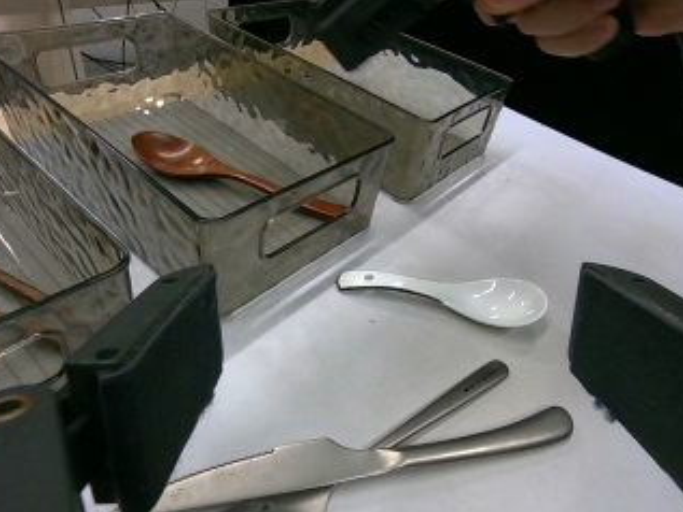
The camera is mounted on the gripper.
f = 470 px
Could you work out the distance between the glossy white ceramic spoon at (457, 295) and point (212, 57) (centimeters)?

29.3 centimeters

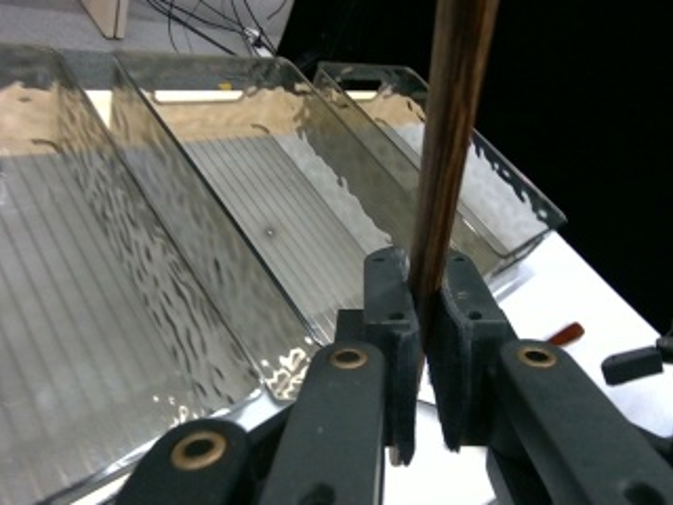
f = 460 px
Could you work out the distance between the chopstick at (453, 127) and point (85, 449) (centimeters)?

24.5 centimeters

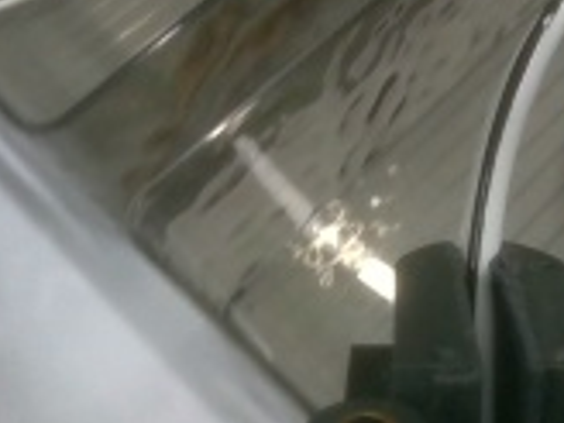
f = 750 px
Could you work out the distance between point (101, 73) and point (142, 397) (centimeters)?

13.5 centimeters

